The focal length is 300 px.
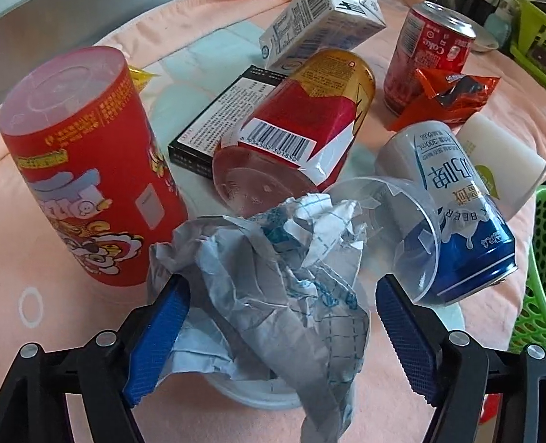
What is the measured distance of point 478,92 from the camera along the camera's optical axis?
0.187 meters

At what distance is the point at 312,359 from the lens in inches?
3.49

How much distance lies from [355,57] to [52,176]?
21.2 cm

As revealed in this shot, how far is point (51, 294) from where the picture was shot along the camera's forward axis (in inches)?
5.71

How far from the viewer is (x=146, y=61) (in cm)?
26.5

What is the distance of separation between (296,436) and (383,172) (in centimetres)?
16.8

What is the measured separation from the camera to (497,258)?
0.123 meters

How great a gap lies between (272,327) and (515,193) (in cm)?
21.3

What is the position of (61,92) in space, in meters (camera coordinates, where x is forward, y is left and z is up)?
(0.074, 0.073, 0.042)

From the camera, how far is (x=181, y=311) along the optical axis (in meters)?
0.098

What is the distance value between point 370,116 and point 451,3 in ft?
1.959

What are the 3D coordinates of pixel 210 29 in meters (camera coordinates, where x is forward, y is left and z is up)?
(0.310, 0.081, 0.240)

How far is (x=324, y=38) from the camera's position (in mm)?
202

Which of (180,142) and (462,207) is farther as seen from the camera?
(180,142)

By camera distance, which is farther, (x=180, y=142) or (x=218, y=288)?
(x=180, y=142)

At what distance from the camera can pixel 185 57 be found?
282 millimetres

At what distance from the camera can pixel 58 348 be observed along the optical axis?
12.9 centimetres

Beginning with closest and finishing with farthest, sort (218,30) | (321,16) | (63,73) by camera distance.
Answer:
(63,73) < (321,16) < (218,30)

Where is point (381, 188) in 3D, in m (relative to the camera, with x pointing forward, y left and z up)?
(0.132, -0.051, 0.015)

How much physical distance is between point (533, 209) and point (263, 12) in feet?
1.469

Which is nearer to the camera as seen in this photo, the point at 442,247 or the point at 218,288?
the point at 218,288

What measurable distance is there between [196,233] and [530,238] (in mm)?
295

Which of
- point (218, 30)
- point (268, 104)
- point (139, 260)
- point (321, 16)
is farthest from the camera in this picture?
point (218, 30)
